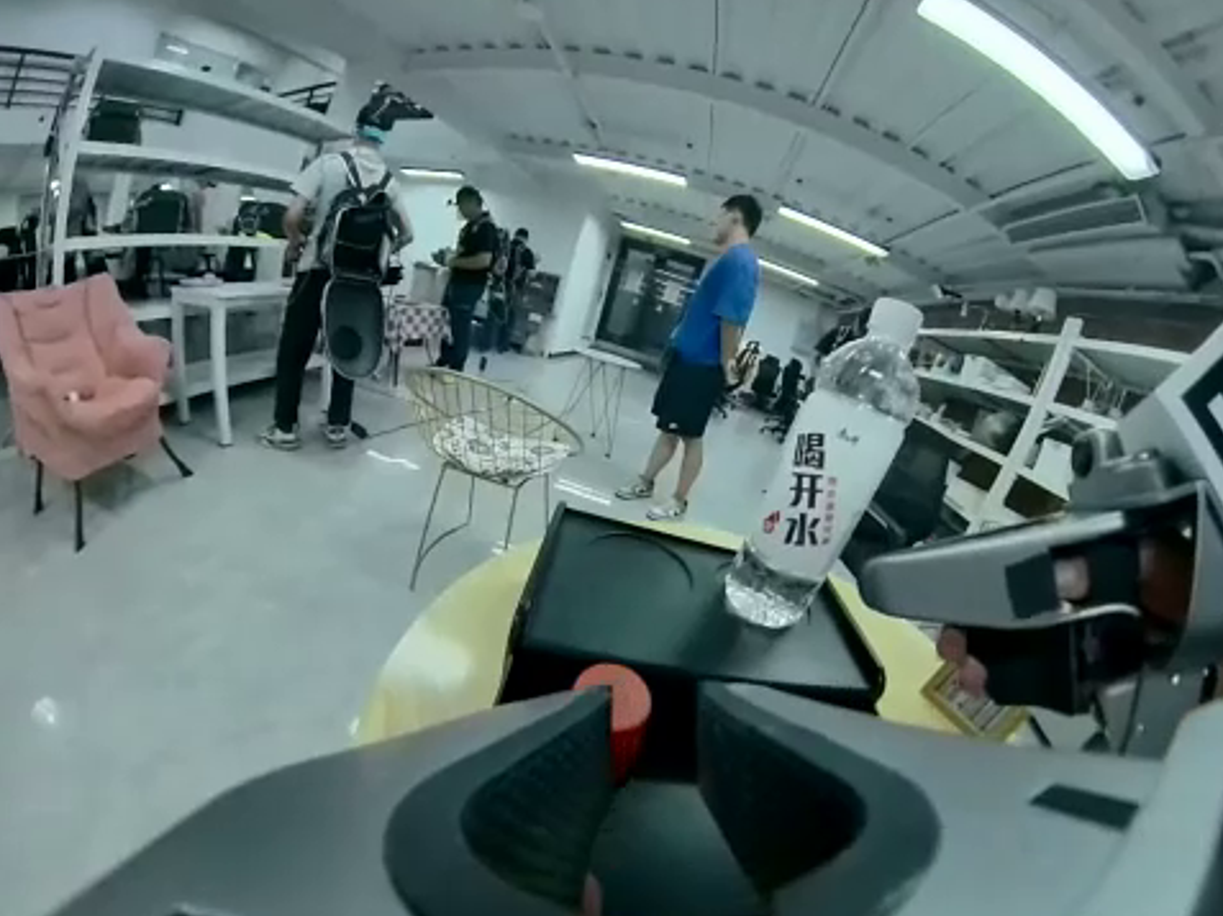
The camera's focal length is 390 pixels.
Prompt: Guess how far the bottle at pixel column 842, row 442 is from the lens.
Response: Roughly 19.9 centimetres.

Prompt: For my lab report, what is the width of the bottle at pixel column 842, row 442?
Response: I'd put it at 6.0 centimetres.

